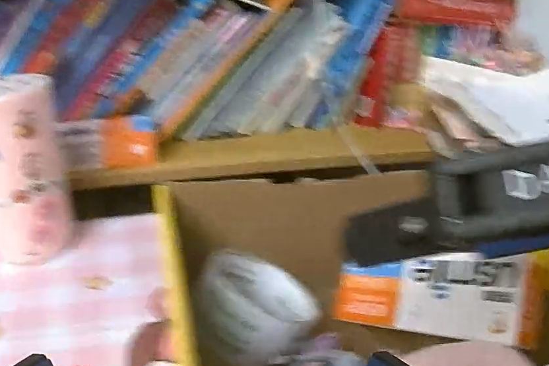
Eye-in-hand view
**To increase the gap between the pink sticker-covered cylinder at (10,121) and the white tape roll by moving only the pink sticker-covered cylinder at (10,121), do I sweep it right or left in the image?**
left

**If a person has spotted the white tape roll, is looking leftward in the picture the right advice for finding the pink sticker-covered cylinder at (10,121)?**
yes

